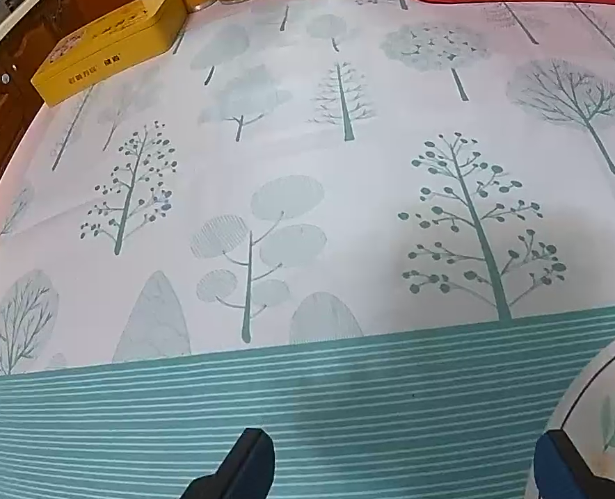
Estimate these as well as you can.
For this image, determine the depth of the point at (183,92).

about 0.348 metres

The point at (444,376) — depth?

about 0.175 metres

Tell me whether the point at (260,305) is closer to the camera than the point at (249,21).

yep

